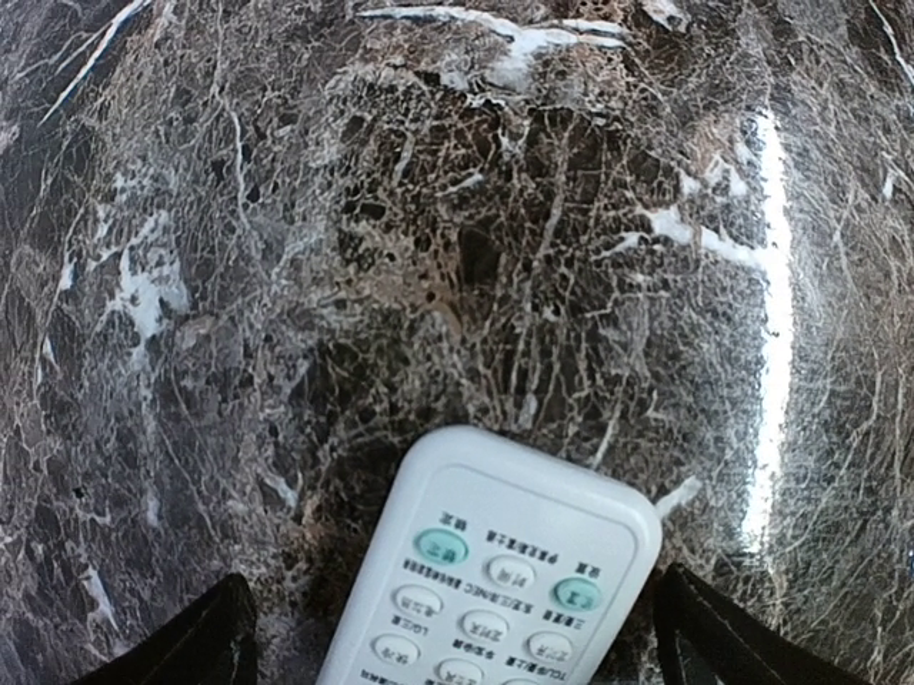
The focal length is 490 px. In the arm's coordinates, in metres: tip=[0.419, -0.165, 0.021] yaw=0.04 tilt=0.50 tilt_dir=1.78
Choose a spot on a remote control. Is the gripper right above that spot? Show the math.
Remote control: pixel (509, 562)
Where the gripper would land: (456, 603)
Gap right in the image ≈ 0.011 m
Gap up in the image ≈ 0.016 m
Image right, in the arm's axes = (cos(yaw), sin(yaw)) = (cos(0.04), sin(0.04)) = (0.999, 0.040)
Image up, in the arm's axes = (-sin(yaw), cos(yaw)) = (-0.040, 0.999)
Move = gap right × image right + gap up × image up = 0.011 × (0.999, 0.040) + 0.016 × (-0.040, 0.999) = (0.010, 0.016) m
Goal = tip + move = (0.419, -0.165) + (0.010, 0.016) = (0.429, -0.149) m
Distance to move = √(0.010² + 0.016²) = 0.019 m
Lined up (within 0.02 m)? 0.019 < 0.02, so yes
